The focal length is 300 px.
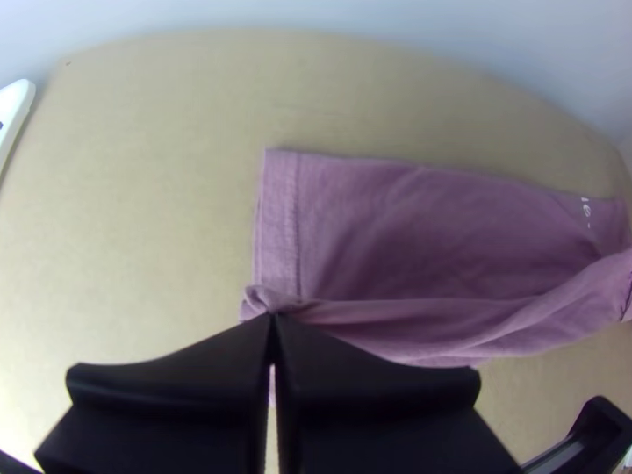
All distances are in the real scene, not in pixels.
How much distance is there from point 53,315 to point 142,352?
0.255ft

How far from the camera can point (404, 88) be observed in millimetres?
289

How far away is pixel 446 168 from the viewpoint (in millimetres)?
239

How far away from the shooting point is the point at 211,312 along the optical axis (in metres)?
0.174

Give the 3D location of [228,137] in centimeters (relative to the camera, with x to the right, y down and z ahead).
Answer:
(-6.7, -7.9, 22.3)

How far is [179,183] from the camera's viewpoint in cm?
20.1

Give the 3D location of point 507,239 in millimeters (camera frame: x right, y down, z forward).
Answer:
(170, 1, 228)

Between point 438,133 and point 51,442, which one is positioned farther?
point 438,133

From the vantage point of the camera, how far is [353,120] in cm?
25.4

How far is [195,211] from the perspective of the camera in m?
0.195

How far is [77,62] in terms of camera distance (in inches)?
9.27

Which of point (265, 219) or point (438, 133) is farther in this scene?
point (438, 133)

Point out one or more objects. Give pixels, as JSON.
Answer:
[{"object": "stitched band", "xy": [276, 202]}]

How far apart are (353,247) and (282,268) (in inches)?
1.92

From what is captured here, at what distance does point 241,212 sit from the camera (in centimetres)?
20.2

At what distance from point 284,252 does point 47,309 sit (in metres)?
0.178

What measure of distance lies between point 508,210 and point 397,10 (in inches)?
13.38
